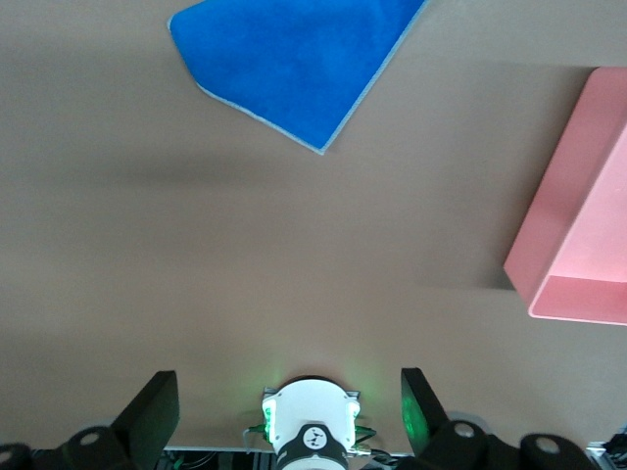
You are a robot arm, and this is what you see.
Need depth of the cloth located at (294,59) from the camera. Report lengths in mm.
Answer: About 439 millimetres.
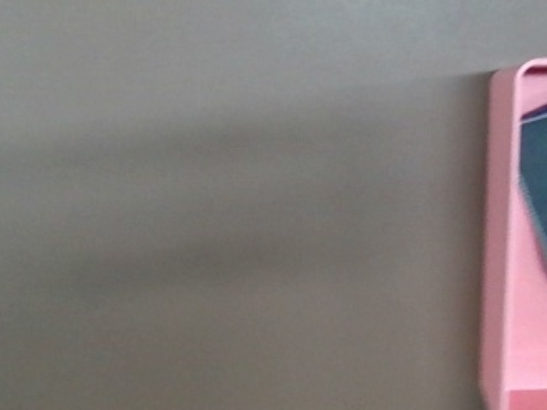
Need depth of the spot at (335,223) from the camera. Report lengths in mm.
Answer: About 571 millimetres.
